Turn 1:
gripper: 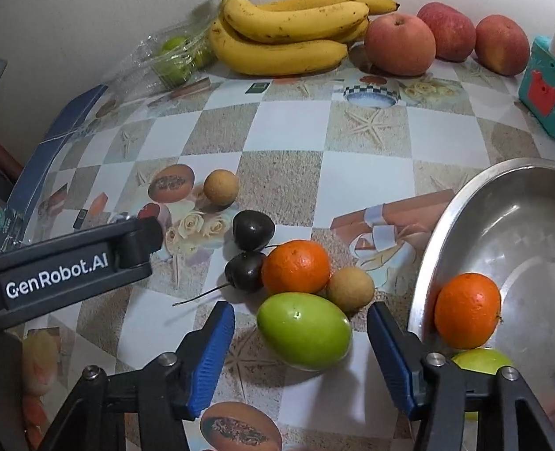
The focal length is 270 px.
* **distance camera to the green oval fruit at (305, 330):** 10.3 centimeters
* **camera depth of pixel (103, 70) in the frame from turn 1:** 43.2 centimeters
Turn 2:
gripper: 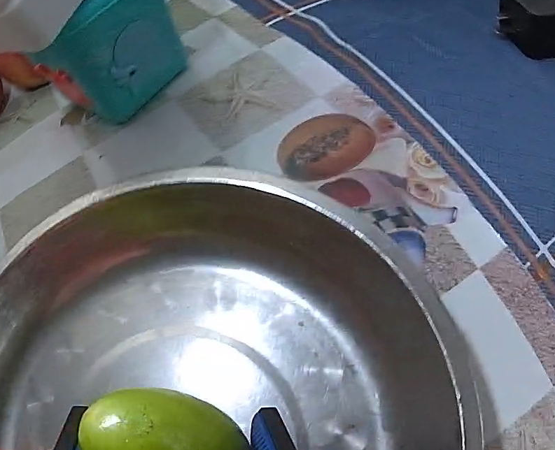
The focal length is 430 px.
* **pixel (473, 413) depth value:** 12.0 centimeters
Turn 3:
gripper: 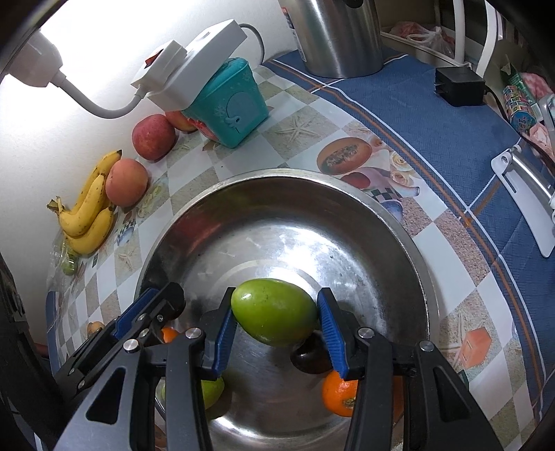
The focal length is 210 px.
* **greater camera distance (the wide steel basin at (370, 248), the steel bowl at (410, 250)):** The wide steel basin
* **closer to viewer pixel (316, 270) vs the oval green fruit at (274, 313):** The oval green fruit at (274, 313)
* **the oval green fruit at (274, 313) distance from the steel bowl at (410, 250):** 8.0 centimeters
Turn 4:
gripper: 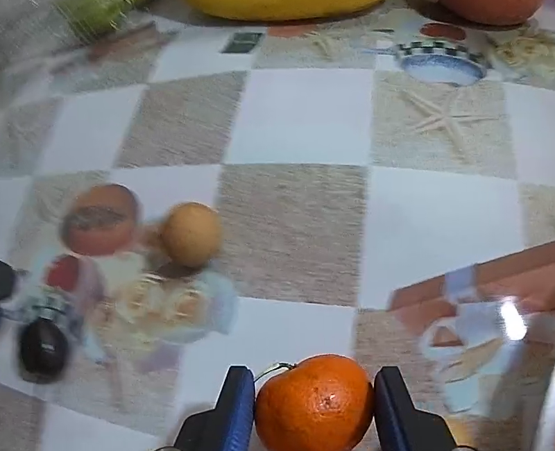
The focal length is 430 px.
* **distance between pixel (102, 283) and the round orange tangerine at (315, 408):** 12.5 centimeters
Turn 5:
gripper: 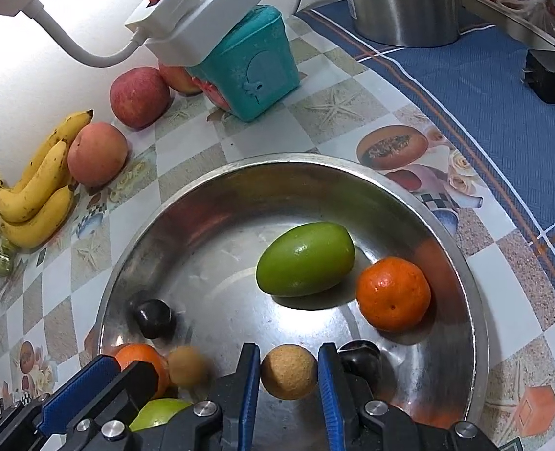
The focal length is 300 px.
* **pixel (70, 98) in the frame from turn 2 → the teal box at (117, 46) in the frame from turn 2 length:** 6.0 centimeters
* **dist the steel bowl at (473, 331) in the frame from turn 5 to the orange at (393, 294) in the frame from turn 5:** 4.1 centimeters
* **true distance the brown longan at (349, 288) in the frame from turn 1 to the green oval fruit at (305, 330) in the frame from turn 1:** 3.8 centimeters
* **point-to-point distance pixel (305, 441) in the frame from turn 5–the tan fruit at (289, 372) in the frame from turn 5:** 6.1 centimeters
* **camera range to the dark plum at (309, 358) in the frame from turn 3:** 11.0 centimeters
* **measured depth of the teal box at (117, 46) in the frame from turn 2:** 21.2 centimeters
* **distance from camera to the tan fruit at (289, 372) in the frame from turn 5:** 11.1 centimeters
